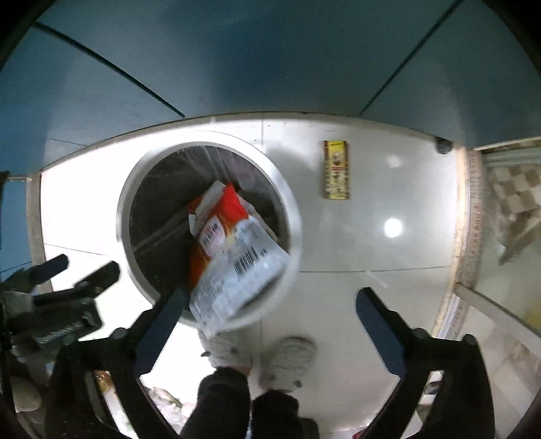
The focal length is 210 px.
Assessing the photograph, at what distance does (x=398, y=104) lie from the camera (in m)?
0.248

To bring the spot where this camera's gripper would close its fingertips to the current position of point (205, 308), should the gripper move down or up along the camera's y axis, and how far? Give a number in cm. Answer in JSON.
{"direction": "down", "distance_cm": 6.2}

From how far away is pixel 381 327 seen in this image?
3.23 inches

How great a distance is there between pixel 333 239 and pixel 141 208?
1.269 feet

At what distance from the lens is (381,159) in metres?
0.423

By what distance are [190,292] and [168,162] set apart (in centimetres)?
19.3

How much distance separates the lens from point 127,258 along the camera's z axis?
0.795ft

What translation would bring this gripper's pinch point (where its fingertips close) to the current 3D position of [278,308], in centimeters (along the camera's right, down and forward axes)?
(2.2, 15.5, 35.7)

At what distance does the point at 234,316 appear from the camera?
0.815ft

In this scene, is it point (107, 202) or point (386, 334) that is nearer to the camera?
point (386, 334)

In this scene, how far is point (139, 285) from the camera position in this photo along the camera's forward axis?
0.797ft

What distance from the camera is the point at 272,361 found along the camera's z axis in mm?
499

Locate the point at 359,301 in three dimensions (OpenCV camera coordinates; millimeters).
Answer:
(52, 41, 107)

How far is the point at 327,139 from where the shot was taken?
42.7 centimetres

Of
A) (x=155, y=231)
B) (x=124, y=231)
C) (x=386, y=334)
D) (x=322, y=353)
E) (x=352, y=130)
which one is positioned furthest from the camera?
(x=322, y=353)

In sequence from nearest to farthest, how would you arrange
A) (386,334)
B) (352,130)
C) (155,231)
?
(386,334), (155,231), (352,130)

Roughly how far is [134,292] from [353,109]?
0.719 m

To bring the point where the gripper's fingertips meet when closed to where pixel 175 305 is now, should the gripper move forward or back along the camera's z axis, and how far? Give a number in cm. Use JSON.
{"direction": "back", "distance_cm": 2.4}

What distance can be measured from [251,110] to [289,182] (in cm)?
17.5

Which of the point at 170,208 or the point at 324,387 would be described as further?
the point at 324,387

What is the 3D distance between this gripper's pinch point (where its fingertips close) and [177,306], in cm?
5.9

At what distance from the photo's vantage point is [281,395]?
426 mm

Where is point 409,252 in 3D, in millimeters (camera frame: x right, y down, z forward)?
(360, 58, 447)

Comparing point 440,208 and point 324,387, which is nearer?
point 440,208

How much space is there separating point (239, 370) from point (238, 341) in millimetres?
100

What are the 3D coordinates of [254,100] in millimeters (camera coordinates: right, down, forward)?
(-24, -217, 304)

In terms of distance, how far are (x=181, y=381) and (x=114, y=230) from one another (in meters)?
0.566
